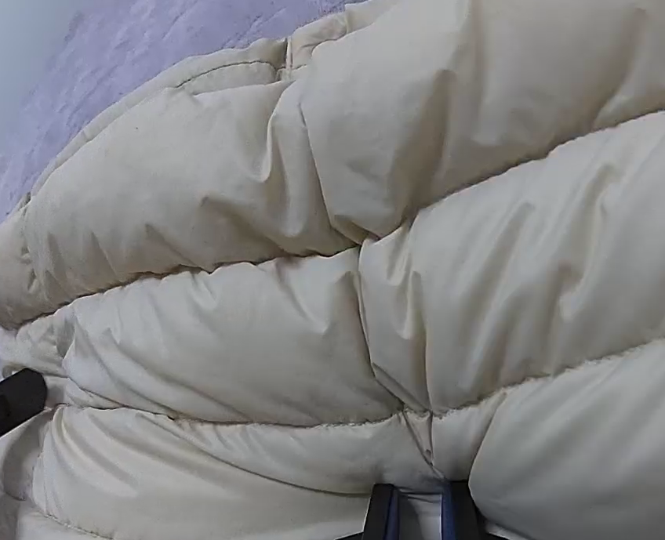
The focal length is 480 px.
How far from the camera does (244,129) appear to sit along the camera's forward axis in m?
0.12

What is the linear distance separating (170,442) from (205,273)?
0.157ft

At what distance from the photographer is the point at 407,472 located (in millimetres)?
100

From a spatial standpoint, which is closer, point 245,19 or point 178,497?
point 178,497

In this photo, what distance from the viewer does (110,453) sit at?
13.5cm

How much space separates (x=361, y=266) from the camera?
103 mm

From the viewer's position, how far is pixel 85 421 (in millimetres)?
150

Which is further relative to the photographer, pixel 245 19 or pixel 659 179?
pixel 245 19

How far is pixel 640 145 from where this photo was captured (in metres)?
0.07

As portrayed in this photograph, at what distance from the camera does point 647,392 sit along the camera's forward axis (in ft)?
0.21

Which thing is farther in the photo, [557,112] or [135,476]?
[135,476]

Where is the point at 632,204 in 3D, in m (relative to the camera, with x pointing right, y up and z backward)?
(0.049, 0.014, -0.070)

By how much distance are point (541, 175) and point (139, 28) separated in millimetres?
483

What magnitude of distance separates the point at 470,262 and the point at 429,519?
2.38 inches

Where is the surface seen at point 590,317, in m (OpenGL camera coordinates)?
(0.045, -0.007, -0.075)

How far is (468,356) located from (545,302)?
18 mm

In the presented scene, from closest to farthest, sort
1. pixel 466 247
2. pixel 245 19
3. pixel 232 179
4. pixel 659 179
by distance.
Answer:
pixel 659 179
pixel 466 247
pixel 232 179
pixel 245 19

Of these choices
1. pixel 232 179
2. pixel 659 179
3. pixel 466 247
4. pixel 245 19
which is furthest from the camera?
pixel 245 19

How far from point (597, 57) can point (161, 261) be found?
0.12m

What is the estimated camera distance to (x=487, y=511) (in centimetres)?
8.8

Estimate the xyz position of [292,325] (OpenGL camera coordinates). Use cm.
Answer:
(-0.9, -1.2, -10.5)

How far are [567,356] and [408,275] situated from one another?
3.5cm

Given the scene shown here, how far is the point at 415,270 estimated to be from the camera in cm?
9.4
